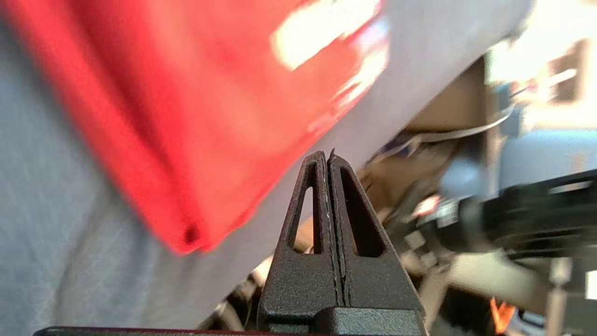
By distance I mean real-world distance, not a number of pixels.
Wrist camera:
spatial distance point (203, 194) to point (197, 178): 0.011 metres
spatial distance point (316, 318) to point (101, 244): 0.133 metres
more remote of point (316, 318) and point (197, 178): point (197, 178)
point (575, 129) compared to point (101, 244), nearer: point (101, 244)
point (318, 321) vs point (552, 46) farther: point (552, 46)
